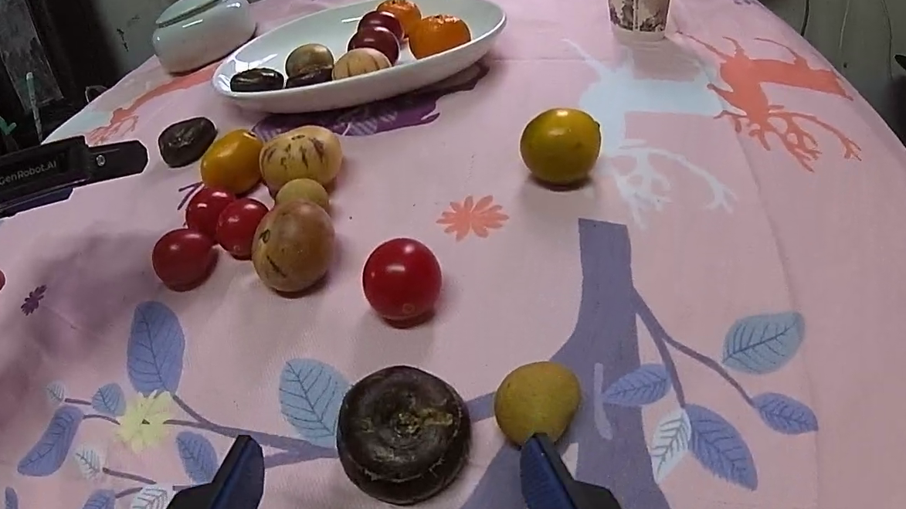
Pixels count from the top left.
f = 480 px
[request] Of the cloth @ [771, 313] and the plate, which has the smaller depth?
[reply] The cloth
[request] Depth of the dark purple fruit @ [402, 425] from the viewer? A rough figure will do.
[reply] 5 inches
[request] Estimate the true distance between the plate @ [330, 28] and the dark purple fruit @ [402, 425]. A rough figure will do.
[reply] 18 inches
